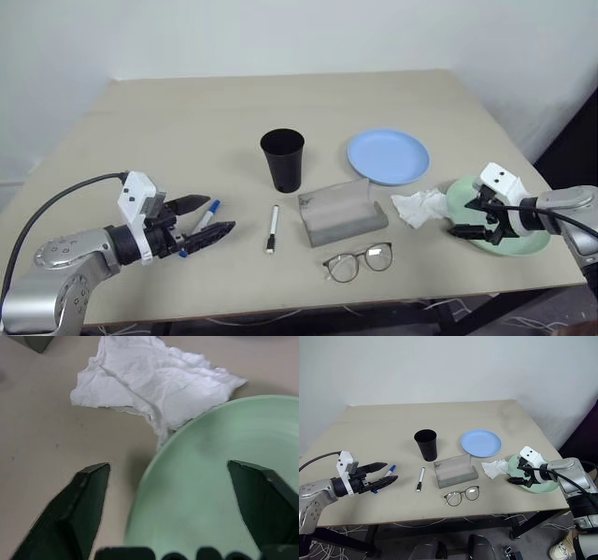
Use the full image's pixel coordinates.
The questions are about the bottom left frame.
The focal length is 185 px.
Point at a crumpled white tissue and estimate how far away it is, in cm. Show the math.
Pixel: (154, 380)
Endpoints: (93, 357), (201, 413)
Span in pixels = √((201 - 93)² + (413 - 357)²) = 122 px
Real span ≈ 9.4 cm
Distance = focal length × real span / span in pixels = 185 × 9.4 / 122 = 14.3 cm
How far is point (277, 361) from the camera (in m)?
0.15
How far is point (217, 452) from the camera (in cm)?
13.1
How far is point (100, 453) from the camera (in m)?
0.13
